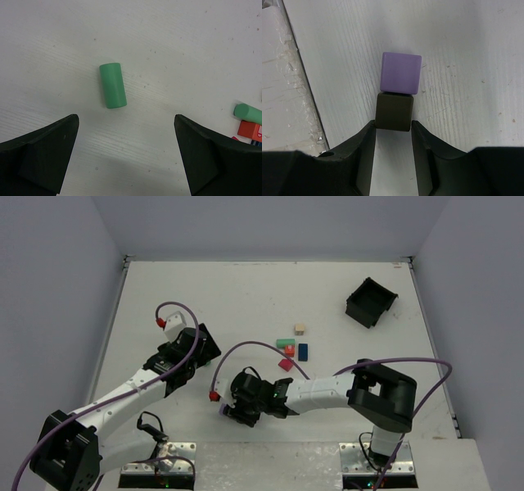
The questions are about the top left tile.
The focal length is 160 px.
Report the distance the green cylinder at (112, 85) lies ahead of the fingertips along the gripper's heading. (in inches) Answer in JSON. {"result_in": 2.9}
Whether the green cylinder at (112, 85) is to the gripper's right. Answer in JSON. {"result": false}
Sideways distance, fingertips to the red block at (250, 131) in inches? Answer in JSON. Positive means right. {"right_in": 9.1}
